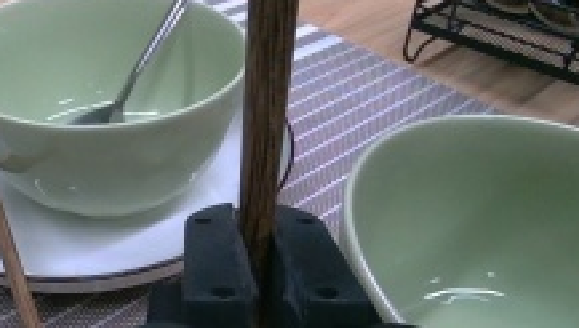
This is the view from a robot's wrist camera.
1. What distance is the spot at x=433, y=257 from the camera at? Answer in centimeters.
20
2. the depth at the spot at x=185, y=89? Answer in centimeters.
28
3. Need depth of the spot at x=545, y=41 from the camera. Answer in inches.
16
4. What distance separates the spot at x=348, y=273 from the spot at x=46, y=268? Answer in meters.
0.17
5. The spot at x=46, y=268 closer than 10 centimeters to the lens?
no
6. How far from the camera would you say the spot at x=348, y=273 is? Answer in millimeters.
84
